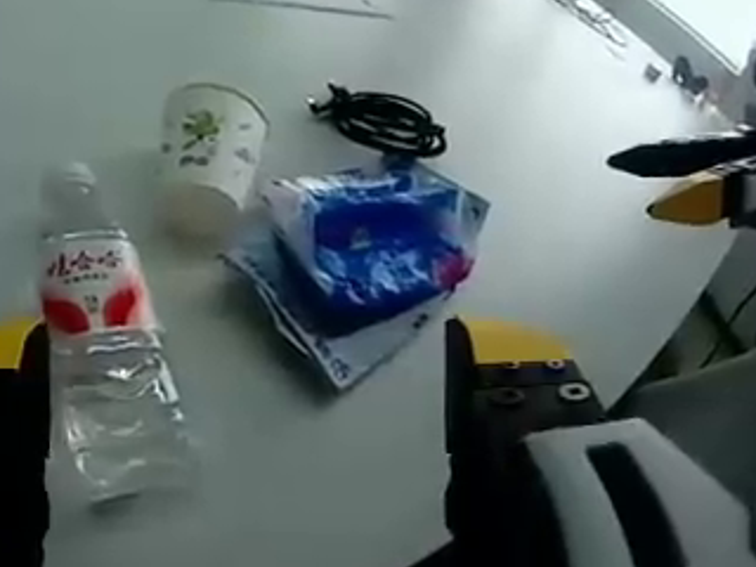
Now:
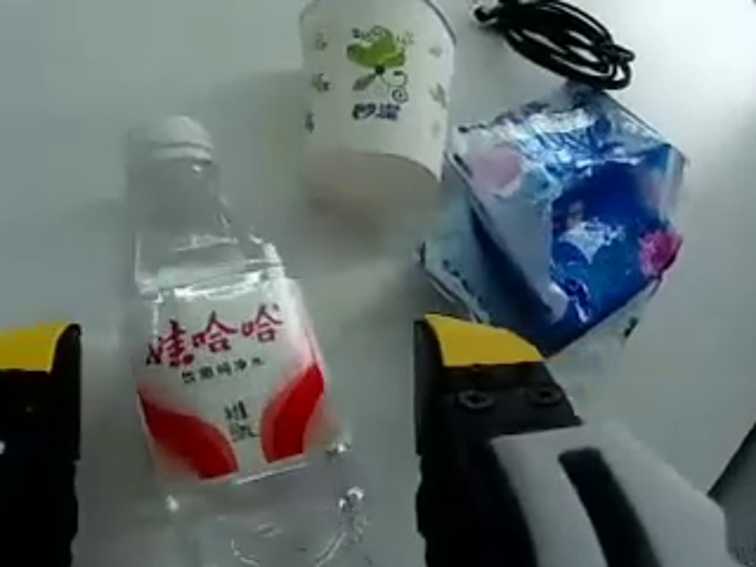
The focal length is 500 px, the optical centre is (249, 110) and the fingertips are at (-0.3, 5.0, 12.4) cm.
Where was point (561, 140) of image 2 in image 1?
[358, 190]
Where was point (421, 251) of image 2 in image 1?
[225, 252]
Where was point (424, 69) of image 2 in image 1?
[233, 137]
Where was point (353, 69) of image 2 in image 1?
[184, 137]
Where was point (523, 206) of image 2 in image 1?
[300, 223]
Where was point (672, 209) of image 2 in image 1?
[466, 238]
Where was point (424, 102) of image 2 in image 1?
[229, 157]
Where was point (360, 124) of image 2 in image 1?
[184, 169]
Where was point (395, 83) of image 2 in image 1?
[209, 145]
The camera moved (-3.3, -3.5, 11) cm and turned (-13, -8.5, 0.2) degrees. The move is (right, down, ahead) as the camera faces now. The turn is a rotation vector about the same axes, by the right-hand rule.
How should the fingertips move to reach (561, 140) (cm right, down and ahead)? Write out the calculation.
In image 1: (358, 190)
Lens distortion: too large to triangulate
Depth: about 22.8 cm
Right of the camera: about 16.6 cm
Down from the camera: about 1.6 cm
From the fingertips = (right, down, depth) - fingertips = (16.6, 1.6, 22.8) - (-0.3, 5.0, 12.4) = (16.9, -3.4, 10.4) cm
Between the fingers? no
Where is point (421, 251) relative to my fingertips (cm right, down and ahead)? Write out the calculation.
In image 1: (225, 252)
Lens distortion: too large to triangulate
Depth: about 17.4 cm
Right of the camera: about 6.4 cm
Down from the camera: about 5.3 cm
From the fingertips = (right, down, depth) - fingertips = (6.4, 5.3, 17.4) - (-0.3, 5.0, 12.4) = (6.7, 0.3, 5.0) cm
Between the fingers? no
